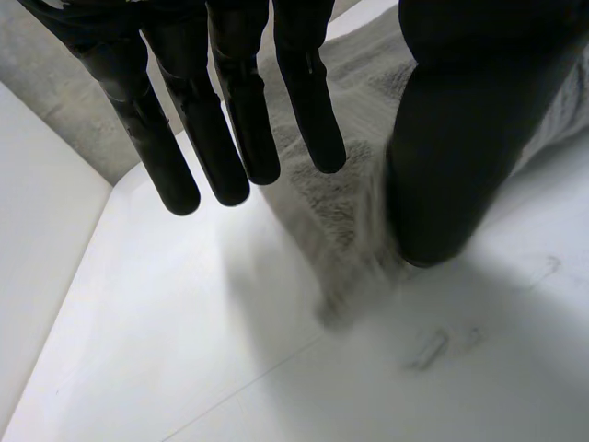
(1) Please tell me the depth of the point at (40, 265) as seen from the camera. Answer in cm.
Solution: About 37.0 centimetres
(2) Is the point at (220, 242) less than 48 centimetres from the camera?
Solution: Yes
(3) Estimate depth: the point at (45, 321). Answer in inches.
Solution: About 13.2 inches
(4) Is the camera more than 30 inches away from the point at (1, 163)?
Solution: No
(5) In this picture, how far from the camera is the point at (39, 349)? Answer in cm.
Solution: About 31.2 centimetres
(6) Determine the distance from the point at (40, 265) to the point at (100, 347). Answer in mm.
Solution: About 167 millimetres
